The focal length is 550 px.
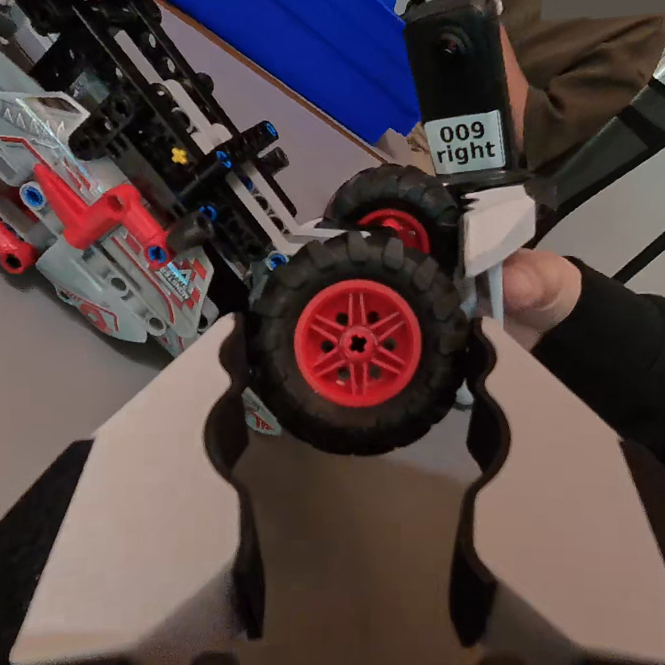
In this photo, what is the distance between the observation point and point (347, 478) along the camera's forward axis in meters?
0.22

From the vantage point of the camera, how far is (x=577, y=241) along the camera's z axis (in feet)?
10.88

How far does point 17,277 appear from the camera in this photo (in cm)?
18.9

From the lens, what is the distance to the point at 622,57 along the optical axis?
0.96 meters

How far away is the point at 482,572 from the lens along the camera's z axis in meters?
0.07

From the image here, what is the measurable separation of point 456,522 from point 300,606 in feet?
0.33

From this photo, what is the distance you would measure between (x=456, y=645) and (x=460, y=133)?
24.6cm

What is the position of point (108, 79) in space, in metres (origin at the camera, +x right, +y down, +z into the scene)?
(-0.058, -0.066, 0.154)

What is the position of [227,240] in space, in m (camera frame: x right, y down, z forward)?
(-0.032, -0.027, 0.174)

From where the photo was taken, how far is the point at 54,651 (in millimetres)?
61

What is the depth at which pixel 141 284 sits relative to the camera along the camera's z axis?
6.89 inches

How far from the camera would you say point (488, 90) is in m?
0.28

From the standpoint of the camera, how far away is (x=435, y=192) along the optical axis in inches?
8.06

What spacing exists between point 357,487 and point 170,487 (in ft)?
0.47

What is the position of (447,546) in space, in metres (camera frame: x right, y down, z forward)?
(0.050, 0.093, 0.225)
